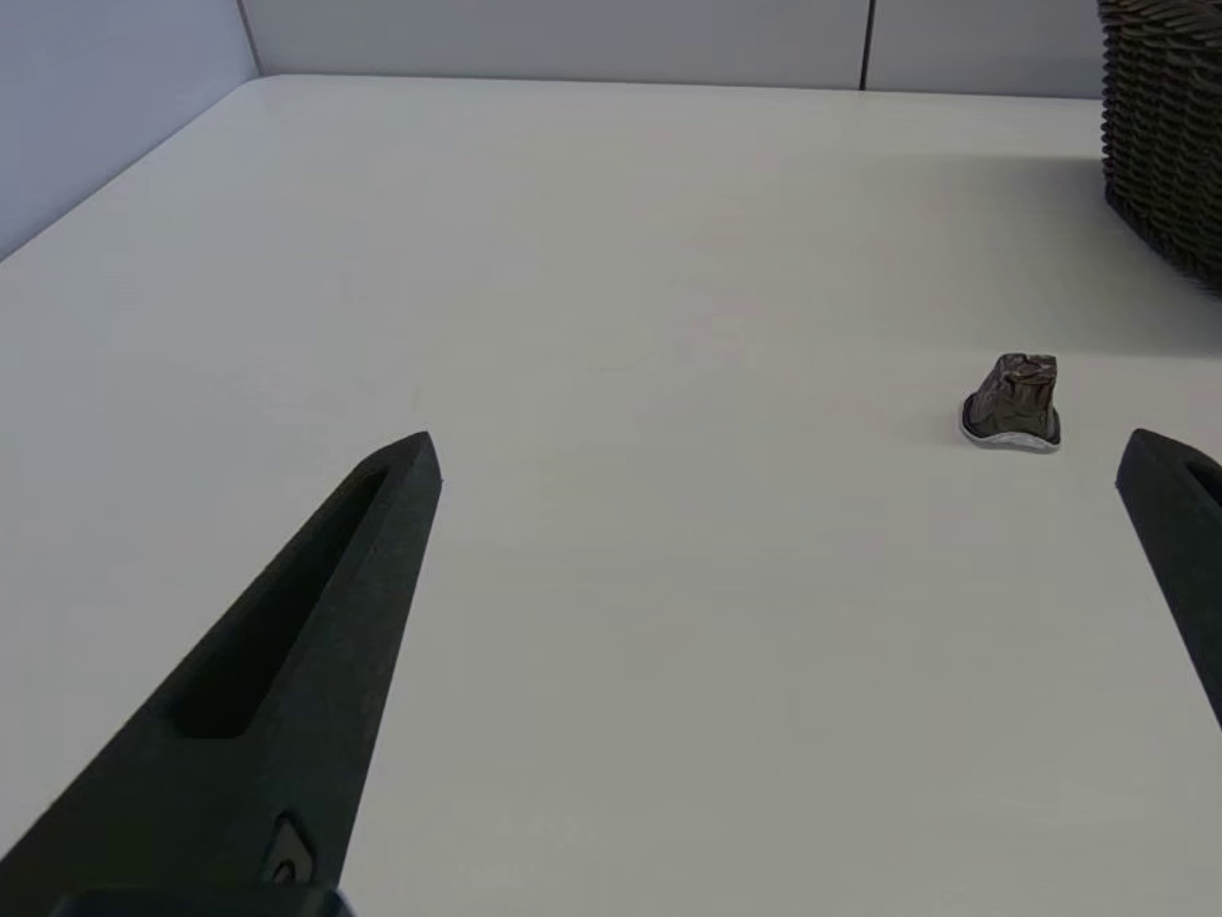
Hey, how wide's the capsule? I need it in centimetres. Best guess: 3.0 cm.
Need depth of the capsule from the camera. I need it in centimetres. It's roughly 29.4 cm from the lens.
